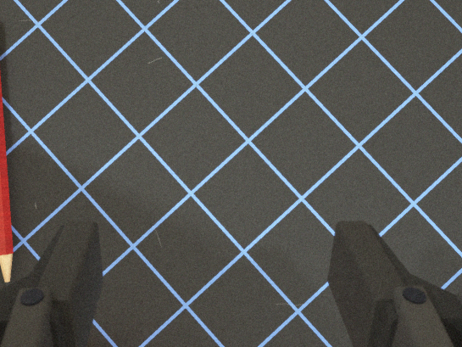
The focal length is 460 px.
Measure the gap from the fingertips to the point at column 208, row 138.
10.3 cm

